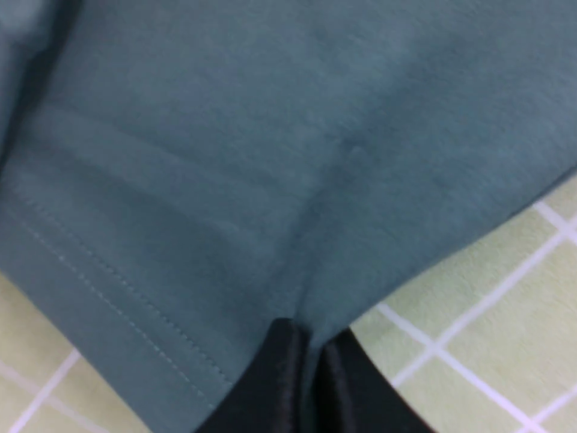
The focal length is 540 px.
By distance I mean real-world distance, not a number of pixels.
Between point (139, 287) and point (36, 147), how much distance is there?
49 millimetres

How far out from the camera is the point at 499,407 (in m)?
0.17

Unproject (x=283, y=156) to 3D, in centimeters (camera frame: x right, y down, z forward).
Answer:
(-0.1, -1.6, 14.7)

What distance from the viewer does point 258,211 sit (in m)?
0.15

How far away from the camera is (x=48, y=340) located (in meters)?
0.17

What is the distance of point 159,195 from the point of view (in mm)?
154

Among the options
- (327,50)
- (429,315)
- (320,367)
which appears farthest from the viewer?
(429,315)

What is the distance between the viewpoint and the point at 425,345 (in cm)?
16.5

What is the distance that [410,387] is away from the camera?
0.17 m

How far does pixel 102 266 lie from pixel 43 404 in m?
0.06

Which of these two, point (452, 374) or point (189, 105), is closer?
point (189, 105)

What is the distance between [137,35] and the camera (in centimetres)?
14.5

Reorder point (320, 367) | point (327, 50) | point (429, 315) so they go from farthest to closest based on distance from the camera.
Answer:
point (429, 315) → point (327, 50) → point (320, 367)

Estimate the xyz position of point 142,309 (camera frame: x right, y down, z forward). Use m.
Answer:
(-0.043, 0.027, 0.159)

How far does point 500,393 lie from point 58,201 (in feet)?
0.48

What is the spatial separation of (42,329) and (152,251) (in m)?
0.05

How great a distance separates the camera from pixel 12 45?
0.14 meters

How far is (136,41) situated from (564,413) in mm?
169

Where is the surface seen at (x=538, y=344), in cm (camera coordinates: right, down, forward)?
(7.5, 3.9, 16.3)

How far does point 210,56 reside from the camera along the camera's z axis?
0.473ft

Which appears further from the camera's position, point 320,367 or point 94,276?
point 94,276

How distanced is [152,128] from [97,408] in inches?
3.74

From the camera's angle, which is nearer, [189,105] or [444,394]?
[189,105]
